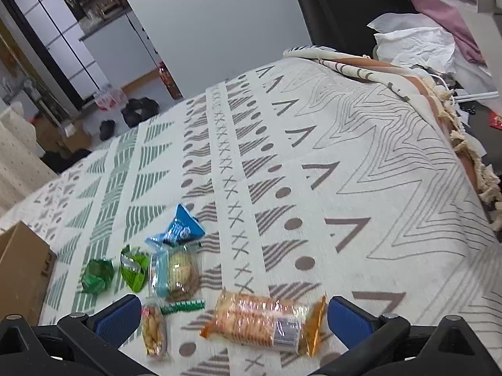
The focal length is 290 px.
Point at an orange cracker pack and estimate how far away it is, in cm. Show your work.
Position in the image: (264, 321)
Edges: (261, 348), (265, 296)
Size in pixels = √((265 - 261)² + (348 - 296)²) = 52 px
True size ≈ 4.0 cm
Distance = focal length · true size / size in pixels = 290 · 4.0 / 52 = 22.3 cm
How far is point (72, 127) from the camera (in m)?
1.98
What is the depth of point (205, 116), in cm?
50.6
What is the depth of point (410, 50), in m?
0.35
